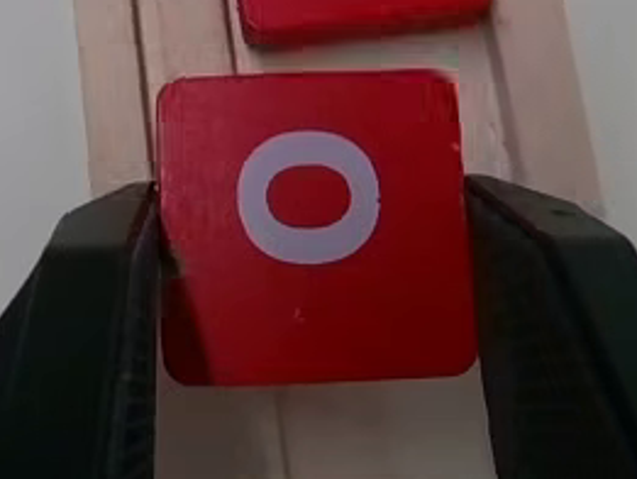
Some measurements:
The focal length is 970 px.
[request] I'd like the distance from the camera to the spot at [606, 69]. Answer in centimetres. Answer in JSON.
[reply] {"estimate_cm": 13}
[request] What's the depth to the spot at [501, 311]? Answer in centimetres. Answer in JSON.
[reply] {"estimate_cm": 9}
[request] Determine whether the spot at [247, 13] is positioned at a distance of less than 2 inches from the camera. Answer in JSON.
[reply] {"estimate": false}
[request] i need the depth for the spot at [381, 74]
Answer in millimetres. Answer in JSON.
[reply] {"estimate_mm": 99}
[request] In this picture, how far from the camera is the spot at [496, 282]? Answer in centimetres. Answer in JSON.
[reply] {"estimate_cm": 9}
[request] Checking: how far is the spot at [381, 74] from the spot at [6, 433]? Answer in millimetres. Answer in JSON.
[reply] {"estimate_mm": 53}
